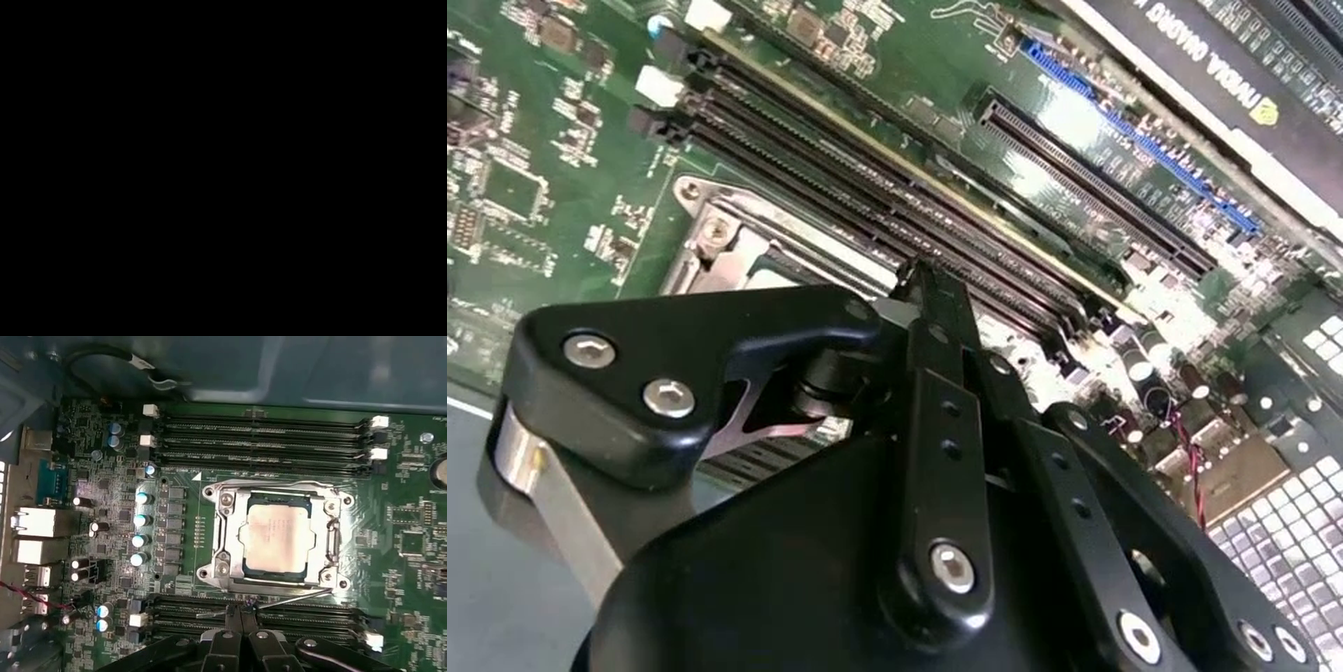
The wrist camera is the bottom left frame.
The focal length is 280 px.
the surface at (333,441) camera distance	18.9 centimetres.
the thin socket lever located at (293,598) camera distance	18.5 centimetres.
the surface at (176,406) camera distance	19.7 centimetres.
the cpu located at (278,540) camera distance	18.2 centimetres.
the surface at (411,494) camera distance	18.8 centimetres.
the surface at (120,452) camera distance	19.8 centimetres.
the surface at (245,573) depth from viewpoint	18.7 centimetres.
